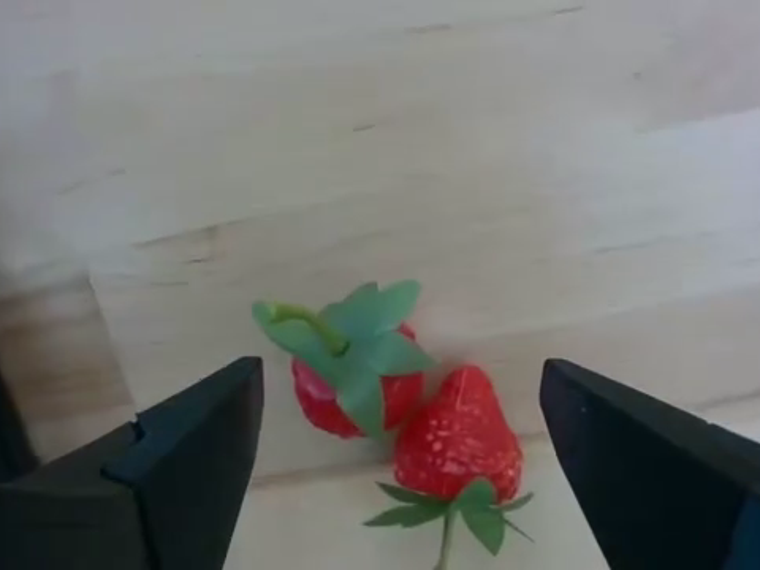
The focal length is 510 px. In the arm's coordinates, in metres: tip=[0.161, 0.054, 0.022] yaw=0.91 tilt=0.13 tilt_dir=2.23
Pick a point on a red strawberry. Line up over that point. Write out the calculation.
Red strawberry: pixel (404, 387)
Spot straight below the gripper: (403, 374)
Offset right in the picture ~ 0.001 m
Offset up in the picture ~ -0.005 m
Picture right, in the arm's axes = (cos(yaw), sin(yaw)) = (cos(0.91), sin(0.91)) = (0.614, 0.790)
Picture up, in the arm's axes = (-sin(yaw), cos(yaw)) = (-0.790, 0.614)
Move = offset right * picture right + offset up * picture up = 0.001 * (0.614, 0.790) + (-0.005) * (-0.790, 0.614) = (0.005, -0.002) m
New position = tip + move = (0.161, 0.054) + (0.005, -0.002) = (0.166, 0.052) m
Length of the move = sqrt(0.005**2 + (-0.002)**2) = 0.005 m
Lined up before moving (within 0.02 m)? 0.005 < 0.02, so yes
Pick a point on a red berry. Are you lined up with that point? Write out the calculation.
Red berry: pixel (456, 444)
Spot straight below the gripper: (403, 374)
Offset right in the picture ~ 0.013 m
Offset up in the picture ~ -0.019 m
Picture right, in the arm's axes = (cos(yaw), sin(yaw)) = (cos(0.91), sin(0.91)) = (0.614, 0.790)
Picture up, in the arm's axes = (-sin(yaw), cos(yaw)) = (-0.790, 0.614)
Move = offset right * picture right + offset up * picture up = 0.013 * (0.614, 0.790) + (-0.019) * (-0.790, 0.614) = (0.023, -0.001) m
New position = tip + move = (0.161, 0.054) + (0.023, -0.001) = (0.184, 0.053) m
Length of the move = sqrt(0.023**2 + (-0.001)**2) = 0.023 m
Lined up (within 0.02 m)? 0.023 >= 0.02, so no
